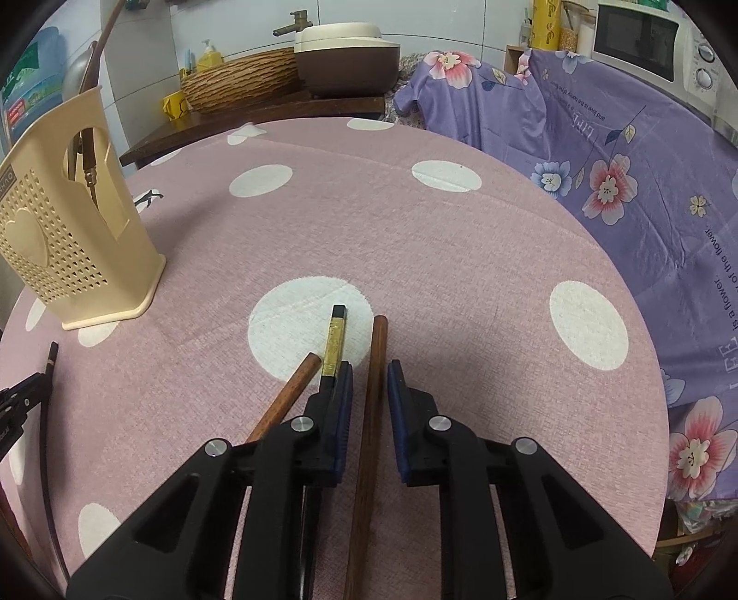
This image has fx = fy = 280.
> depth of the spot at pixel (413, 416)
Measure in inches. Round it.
3 in
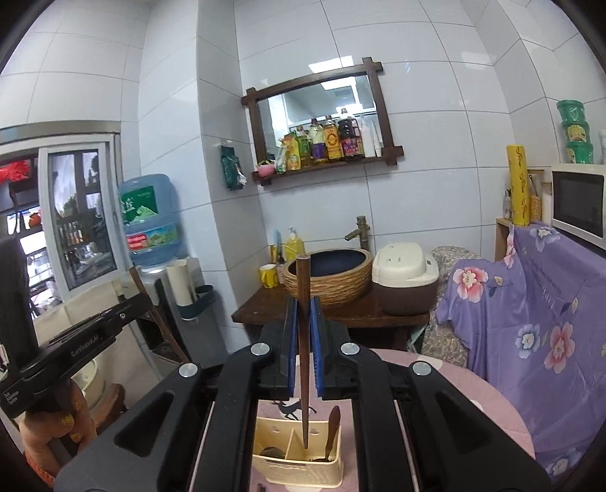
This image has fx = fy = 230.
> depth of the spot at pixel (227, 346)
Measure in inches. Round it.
44 in
